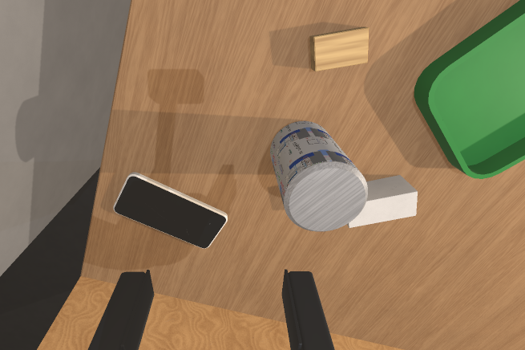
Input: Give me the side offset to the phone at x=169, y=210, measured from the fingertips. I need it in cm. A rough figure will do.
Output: left by 8 centimetres
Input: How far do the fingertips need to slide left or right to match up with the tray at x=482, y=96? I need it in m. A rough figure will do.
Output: right by 0.29 metres
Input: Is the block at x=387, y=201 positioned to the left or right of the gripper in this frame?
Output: right
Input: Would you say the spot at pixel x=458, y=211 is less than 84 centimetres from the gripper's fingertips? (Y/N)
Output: Y
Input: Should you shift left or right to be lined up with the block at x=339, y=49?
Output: right
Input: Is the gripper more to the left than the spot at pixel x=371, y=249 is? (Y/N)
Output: Y
